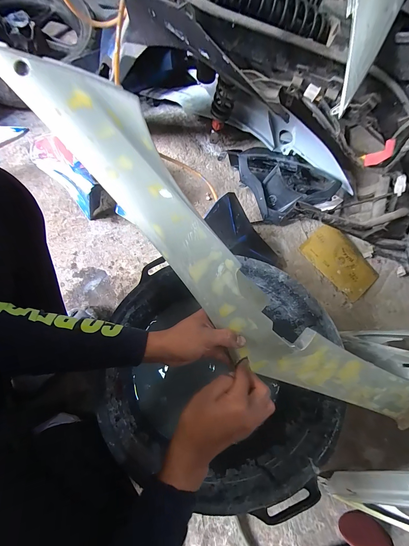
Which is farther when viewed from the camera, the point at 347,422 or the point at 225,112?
the point at 225,112

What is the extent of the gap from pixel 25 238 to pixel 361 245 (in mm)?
885

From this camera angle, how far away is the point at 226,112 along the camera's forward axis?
784 mm

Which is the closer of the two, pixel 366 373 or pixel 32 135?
pixel 366 373

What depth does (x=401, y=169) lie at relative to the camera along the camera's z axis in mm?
587

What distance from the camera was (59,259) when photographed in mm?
652

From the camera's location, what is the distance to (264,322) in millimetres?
327

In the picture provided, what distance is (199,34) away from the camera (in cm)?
47.4

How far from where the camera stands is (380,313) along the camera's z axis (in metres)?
0.766

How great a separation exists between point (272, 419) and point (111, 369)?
0.376 m

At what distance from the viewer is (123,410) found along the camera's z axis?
433mm

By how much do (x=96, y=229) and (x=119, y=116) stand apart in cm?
51.3

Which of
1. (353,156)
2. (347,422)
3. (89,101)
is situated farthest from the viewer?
(347,422)

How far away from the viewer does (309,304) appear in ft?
1.679

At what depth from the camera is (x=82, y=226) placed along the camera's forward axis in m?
0.714

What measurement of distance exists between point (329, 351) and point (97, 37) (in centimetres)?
106.9

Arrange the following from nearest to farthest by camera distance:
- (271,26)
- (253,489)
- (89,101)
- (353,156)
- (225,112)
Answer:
(89,101)
(253,489)
(271,26)
(353,156)
(225,112)

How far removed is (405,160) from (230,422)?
2.000 feet

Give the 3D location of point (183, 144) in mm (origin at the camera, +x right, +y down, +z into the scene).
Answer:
(-80, -404, 878)

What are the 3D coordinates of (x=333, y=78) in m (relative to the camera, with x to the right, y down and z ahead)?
(0.208, -0.312, 0.496)

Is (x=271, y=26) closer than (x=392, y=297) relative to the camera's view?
Yes

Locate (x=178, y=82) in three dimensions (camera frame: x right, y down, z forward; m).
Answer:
(-0.099, -0.595, 0.898)

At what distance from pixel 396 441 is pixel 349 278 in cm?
44.1
